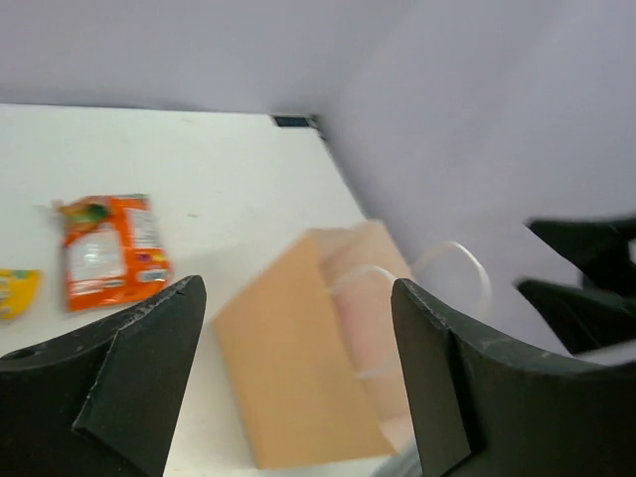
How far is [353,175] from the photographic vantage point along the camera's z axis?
94.7 cm

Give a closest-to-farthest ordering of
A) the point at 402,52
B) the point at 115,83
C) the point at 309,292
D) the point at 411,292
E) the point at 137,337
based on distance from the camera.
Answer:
the point at 137,337 → the point at 411,292 → the point at 309,292 → the point at 115,83 → the point at 402,52

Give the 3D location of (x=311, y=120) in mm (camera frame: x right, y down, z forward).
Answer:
(2, -292, 938)

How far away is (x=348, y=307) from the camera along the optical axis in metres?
0.500

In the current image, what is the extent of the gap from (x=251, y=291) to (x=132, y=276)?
16.7 cm

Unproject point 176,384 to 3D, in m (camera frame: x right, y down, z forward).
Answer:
(-0.042, 0.044, 0.120)

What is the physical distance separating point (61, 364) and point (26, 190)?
55.9cm

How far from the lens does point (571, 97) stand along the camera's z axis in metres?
0.611

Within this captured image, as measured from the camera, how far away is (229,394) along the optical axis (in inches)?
20.84

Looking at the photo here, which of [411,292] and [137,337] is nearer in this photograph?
[137,337]

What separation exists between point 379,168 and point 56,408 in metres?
0.873

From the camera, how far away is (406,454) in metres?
0.638

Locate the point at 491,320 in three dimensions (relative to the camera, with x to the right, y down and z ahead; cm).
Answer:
(36.2, 15.7, 77.7)

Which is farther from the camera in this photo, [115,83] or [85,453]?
[115,83]

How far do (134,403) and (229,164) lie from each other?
0.670 metres

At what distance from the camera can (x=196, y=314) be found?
14.0 centimetres

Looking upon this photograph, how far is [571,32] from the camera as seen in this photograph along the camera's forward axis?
0.595 metres

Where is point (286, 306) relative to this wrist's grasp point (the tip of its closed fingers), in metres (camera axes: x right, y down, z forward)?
(-0.019, 0.050, 0.254)

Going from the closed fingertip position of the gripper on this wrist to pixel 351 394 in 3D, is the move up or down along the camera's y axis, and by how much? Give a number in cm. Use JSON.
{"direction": "down", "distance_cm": 11.5}

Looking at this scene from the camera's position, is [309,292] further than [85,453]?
Yes

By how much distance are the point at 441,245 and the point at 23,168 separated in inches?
28.80

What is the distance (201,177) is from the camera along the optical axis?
677 mm

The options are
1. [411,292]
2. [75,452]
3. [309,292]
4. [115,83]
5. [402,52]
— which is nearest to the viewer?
[75,452]

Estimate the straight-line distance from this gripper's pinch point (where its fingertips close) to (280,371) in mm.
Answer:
296

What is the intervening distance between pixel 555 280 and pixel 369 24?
23.33 inches

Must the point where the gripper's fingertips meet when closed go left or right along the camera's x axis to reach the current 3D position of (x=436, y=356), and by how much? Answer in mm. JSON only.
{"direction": "right", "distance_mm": 36}

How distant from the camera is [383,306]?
46.6 centimetres
